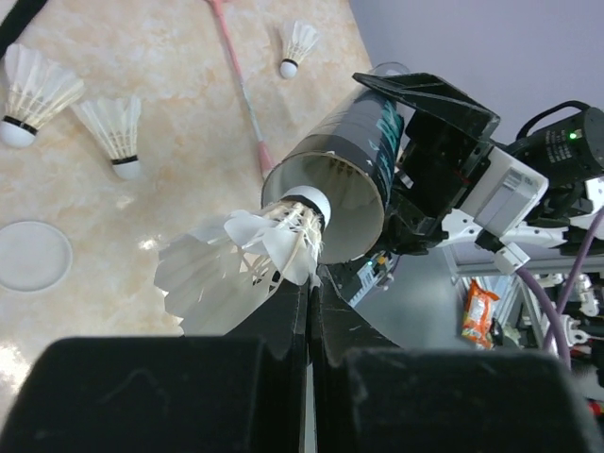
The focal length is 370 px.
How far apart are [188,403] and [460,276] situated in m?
1.012

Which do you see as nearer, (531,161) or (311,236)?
(311,236)

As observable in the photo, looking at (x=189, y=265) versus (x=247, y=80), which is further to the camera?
(x=247, y=80)

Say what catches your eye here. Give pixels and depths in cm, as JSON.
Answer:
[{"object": "shuttlecock", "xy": [236, 269], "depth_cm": 13.6}]

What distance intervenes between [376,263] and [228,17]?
482 mm

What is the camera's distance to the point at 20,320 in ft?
1.074

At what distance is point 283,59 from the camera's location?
58.9 cm

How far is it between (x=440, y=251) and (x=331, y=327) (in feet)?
2.871

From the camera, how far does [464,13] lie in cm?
70.2

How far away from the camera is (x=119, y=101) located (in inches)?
13.98

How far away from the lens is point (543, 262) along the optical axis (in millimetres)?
737

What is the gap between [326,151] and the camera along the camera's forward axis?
18.4 cm

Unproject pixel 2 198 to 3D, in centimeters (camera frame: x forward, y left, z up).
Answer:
(32.9, 27.5, 2.6)

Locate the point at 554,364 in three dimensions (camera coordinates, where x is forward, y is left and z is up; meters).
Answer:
(0.033, -0.023, -0.013)

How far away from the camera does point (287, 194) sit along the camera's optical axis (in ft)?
0.550

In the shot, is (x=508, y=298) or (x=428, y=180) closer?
(x=428, y=180)

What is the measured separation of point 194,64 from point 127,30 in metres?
0.086

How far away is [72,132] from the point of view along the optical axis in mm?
375
